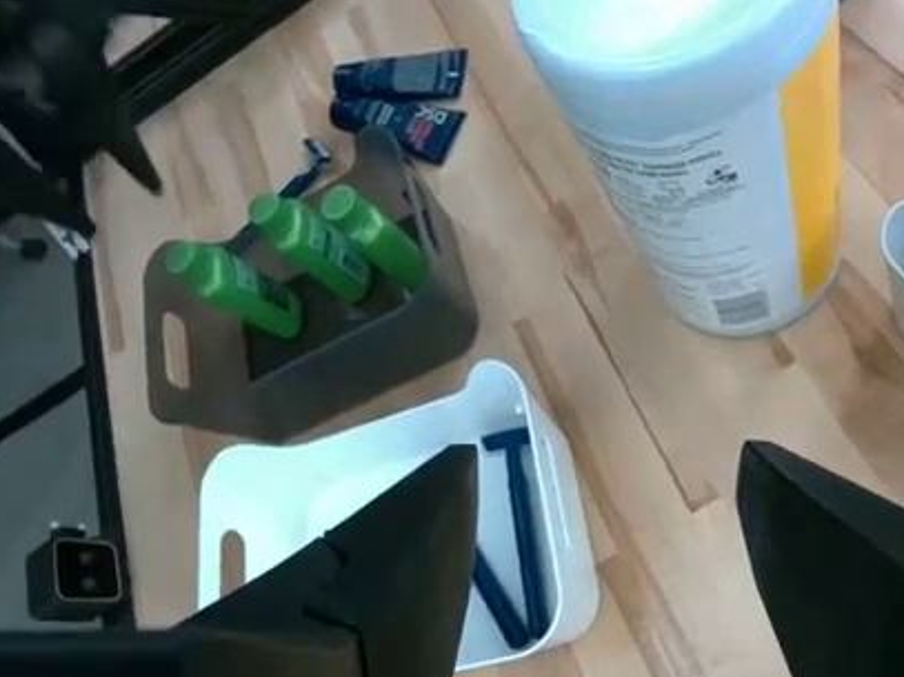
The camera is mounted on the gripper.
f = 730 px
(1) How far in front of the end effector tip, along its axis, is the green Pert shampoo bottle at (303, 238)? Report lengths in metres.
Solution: approximately 0.339 m
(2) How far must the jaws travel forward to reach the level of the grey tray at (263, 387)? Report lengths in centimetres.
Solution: approximately 27.6 cm
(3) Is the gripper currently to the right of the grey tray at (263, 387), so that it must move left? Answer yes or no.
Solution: yes
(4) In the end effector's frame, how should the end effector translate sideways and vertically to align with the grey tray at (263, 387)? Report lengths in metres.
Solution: left by 0.173 m / down by 0.100 m
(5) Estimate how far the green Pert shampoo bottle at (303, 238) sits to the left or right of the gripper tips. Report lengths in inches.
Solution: left by 6.4 in
